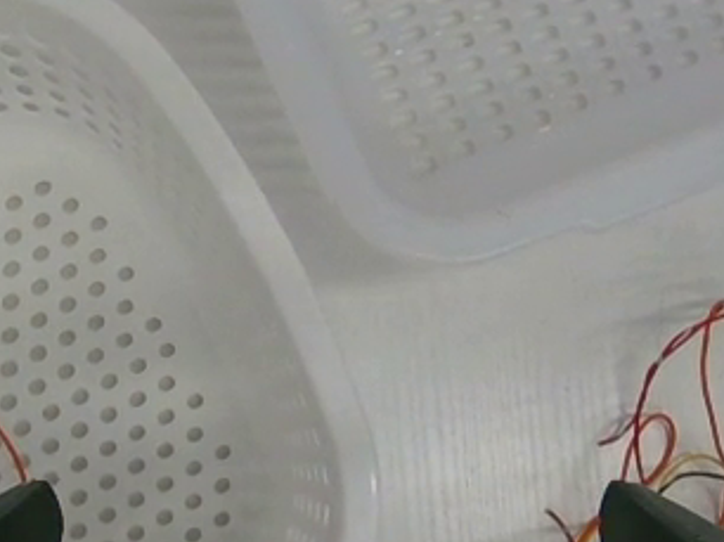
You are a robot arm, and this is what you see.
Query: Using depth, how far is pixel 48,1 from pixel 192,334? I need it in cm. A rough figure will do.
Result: Somewhere around 12 centimeters.
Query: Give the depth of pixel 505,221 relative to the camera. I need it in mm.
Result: Somewhere near 253 millimeters.
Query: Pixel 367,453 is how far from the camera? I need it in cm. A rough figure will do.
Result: The depth is 26 centimeters.
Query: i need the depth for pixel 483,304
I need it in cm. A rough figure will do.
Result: 35 centimeters, roughly.
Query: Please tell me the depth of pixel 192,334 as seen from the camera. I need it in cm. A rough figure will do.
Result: Close to 34 centimeters.
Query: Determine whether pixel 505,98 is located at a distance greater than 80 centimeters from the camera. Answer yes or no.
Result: no
